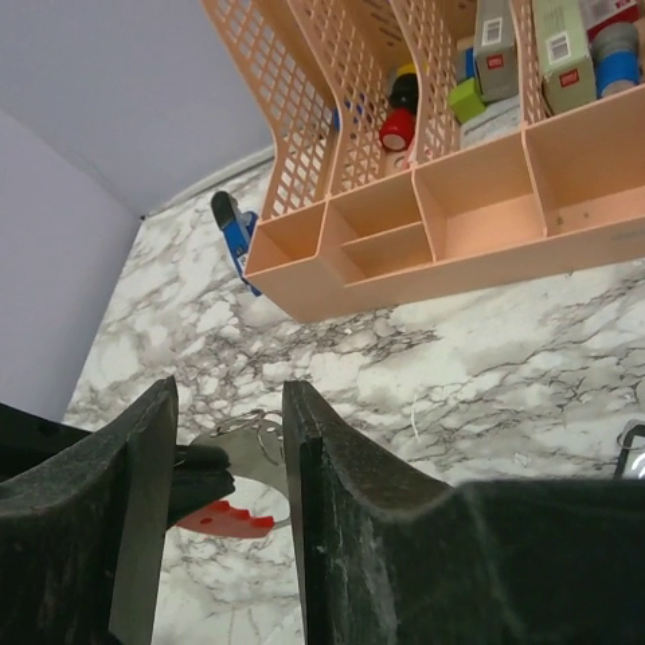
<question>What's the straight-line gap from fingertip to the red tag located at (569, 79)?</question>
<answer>42cm</answer>
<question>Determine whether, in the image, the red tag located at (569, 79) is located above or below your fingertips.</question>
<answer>above</answer>
